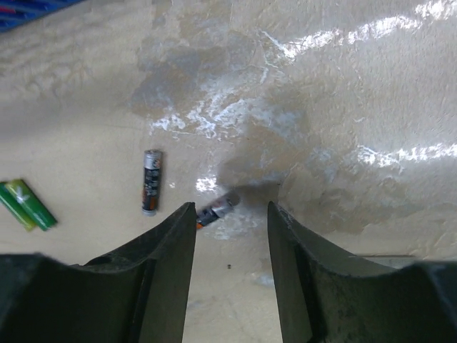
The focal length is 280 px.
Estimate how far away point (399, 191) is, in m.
0.147
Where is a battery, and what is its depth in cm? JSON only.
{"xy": [153, 156], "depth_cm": 16.5}
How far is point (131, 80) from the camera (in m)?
0.164
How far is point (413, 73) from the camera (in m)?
0.130
